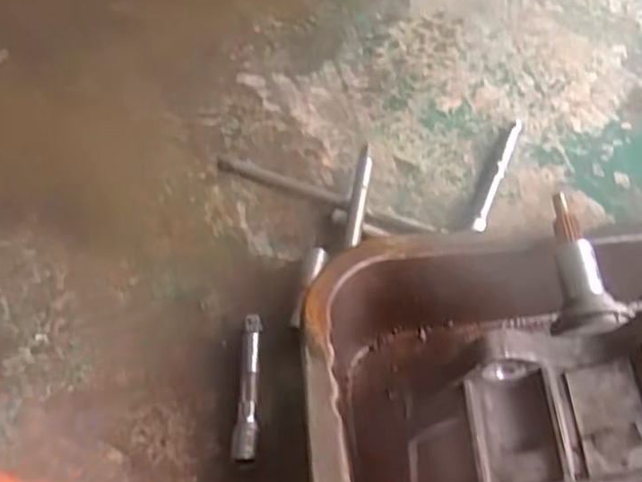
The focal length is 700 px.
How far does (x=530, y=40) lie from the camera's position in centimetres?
81.0

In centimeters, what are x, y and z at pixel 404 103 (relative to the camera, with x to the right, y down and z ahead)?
(9.2, -15.1, 75.4)

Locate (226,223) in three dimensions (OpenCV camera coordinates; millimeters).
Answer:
(-89, -17, 668)

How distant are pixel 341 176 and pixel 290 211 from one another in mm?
64

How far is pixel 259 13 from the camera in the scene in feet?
2.820

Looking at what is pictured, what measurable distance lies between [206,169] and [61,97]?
0.673 ft

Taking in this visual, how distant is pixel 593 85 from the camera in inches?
29.92

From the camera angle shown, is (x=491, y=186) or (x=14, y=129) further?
(x=14, y=129)

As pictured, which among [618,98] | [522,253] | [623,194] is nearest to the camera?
[522,253]

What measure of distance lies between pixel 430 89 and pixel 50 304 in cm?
44.8

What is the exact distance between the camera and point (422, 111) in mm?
749

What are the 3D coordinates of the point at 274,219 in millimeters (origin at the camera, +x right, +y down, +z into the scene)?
(-43, -21, 668)

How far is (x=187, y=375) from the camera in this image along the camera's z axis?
0.562 meters

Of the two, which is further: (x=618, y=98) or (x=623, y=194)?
(x=618, y=98)

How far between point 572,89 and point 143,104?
0.475 m

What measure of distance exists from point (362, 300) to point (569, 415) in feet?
0.612

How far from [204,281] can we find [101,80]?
32.1 centimetres

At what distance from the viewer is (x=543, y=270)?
498 mm

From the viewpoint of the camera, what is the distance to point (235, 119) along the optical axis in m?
0.750

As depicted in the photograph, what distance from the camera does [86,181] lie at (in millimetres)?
706

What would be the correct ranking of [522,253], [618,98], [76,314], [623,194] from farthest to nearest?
[618,98], [623,194], [76,314], [522,253]

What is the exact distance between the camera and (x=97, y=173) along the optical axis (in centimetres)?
71.3

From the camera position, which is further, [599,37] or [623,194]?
[599,37]
